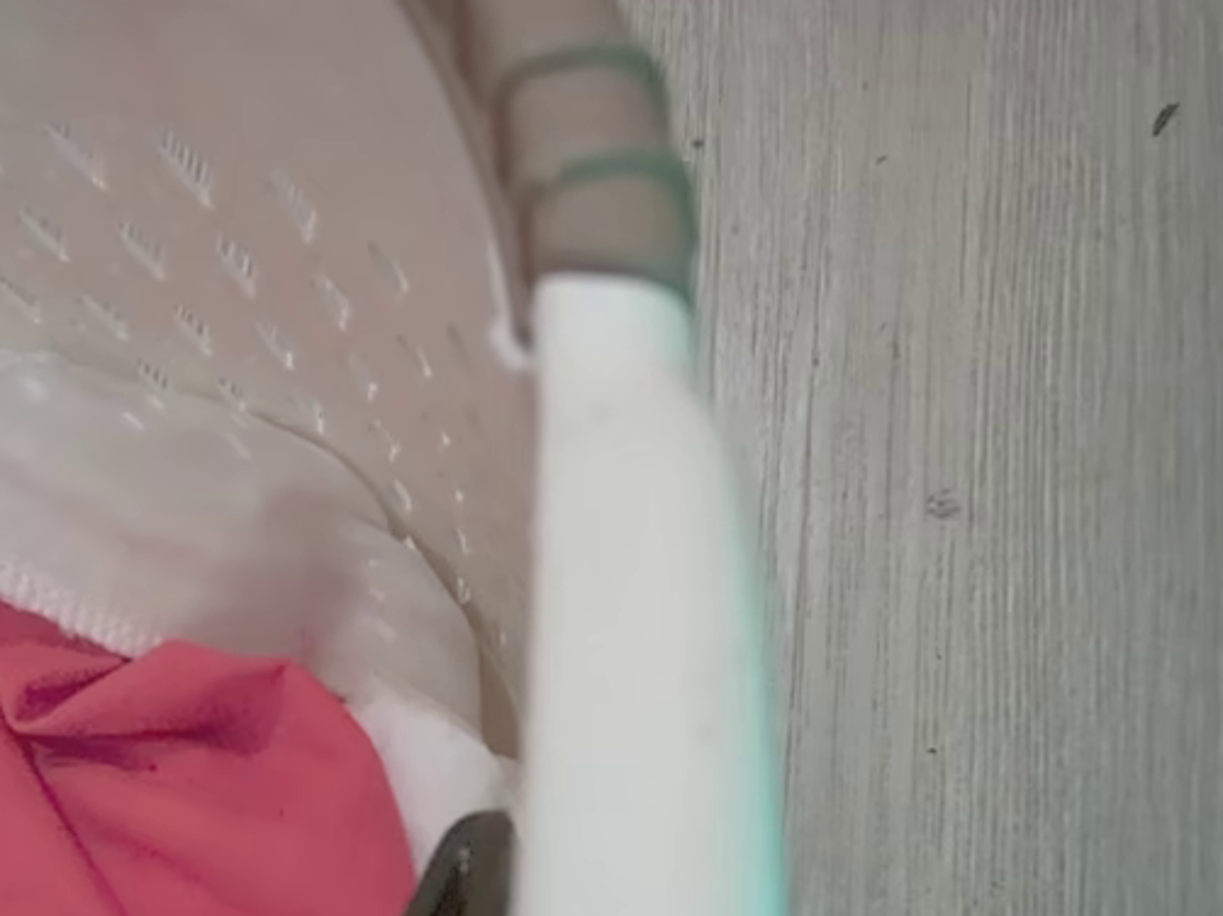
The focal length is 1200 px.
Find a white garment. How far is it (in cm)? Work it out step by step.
Position in the image: (115, 505)
Opposite edges: (135, 654), (275, 429)
Size in the image = sqrt((275 - 135)^2 + (654 - 429)^2) = 265 px
Real size: about 3.9 cm
Distance from the camera = focal length * real size / size in the image = 1200 * 3.9 / 265 = 17.7 cm
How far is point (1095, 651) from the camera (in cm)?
22.3
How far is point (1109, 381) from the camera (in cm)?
23.3
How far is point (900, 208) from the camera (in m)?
0.246
